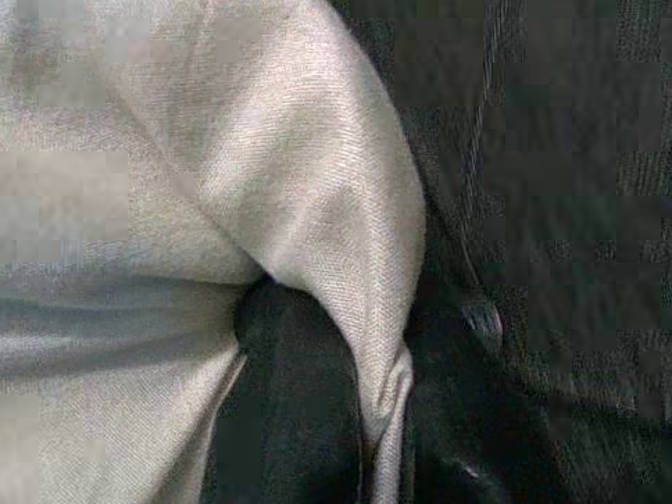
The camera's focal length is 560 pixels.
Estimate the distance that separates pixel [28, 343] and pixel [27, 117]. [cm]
Estimated: 3.0cm.
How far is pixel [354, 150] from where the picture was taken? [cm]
About 6.5cm from the camera.
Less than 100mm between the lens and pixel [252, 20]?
yep
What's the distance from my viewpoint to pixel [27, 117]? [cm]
6.8cm or so.
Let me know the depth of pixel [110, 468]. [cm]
Somewhere near 7.6cm.
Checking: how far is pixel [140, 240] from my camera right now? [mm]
Its depth is about 73mm.
